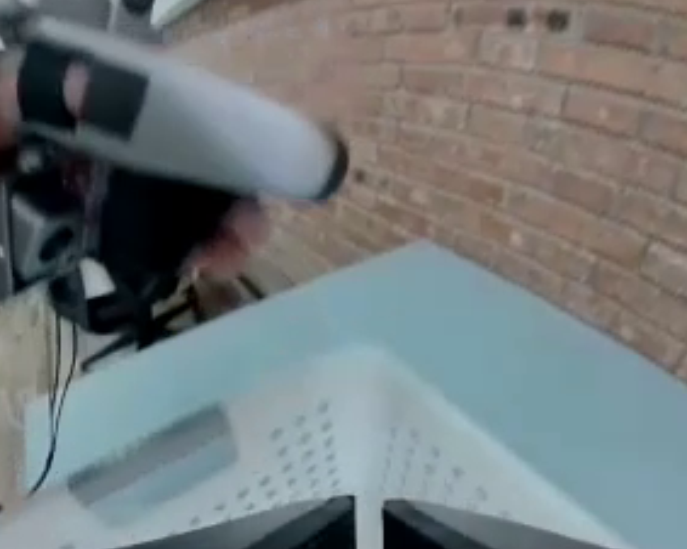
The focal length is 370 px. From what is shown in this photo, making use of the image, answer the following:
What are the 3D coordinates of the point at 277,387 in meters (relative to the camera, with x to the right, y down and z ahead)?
(-0.034, 0.057, 0.180)

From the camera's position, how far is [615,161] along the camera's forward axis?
45.4 centimetres

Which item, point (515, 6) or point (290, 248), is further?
point (290, 248)

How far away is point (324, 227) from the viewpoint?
3.897ft

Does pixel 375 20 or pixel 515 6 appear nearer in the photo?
pixel 515 6

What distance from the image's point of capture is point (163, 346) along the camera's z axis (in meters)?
0.537

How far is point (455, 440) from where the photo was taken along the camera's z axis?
16.2cm

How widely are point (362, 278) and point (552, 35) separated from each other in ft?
1.696

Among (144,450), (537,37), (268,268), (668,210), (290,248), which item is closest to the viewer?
(144,450)

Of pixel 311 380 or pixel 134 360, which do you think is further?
pixel 134 360

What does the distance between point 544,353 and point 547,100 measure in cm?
39.8

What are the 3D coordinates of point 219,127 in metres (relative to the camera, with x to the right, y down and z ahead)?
(-0.033, -0.039, 0.094)

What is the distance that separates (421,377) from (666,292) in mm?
394

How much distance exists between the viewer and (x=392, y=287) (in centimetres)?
65.7

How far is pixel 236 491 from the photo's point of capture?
18.3cm

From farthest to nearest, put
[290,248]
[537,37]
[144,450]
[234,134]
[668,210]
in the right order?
[290,248] → [537,37] → [668,210] → [144,450] → [234,134]

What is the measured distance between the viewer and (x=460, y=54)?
61.2 cm

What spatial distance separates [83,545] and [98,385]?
405 millimetres

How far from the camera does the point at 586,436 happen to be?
0.374 meters

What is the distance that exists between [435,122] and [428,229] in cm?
23.1

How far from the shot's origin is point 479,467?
0.501 feet

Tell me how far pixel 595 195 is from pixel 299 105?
0.878m

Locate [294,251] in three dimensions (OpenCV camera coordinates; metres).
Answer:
(-0.188, -0.090, 1.419)
